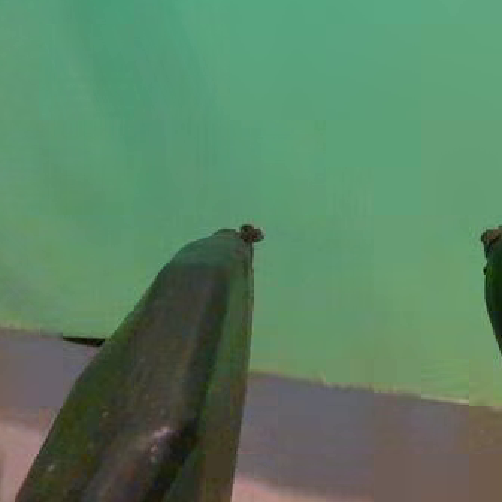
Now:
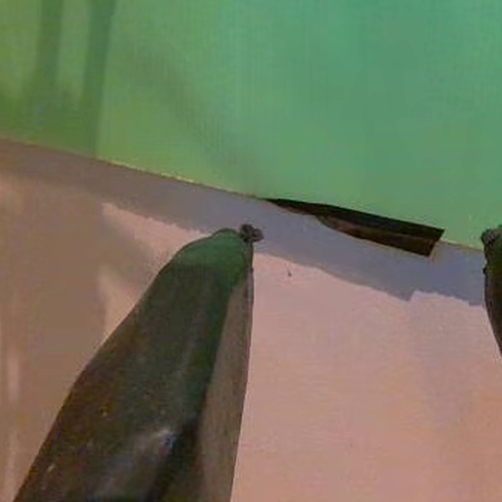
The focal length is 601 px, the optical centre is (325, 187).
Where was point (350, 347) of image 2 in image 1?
hidden
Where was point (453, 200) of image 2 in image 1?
hidden
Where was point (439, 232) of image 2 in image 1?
hidden
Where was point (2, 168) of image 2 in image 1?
out of view
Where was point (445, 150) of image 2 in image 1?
hidden
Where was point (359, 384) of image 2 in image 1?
hidden
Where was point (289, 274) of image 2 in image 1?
hidden
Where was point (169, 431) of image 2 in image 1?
on the gripper
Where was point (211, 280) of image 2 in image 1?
on the gripper
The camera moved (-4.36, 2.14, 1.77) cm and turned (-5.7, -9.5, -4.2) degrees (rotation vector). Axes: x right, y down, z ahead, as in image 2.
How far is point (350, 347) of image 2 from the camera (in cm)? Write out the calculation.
In image 1: hidden, so can't triangulate
Depth ≈ 31.0 cm
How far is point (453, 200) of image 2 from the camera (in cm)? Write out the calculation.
In image 1: hidden, so can't triangulate
Depth ≈ 23.3 cm
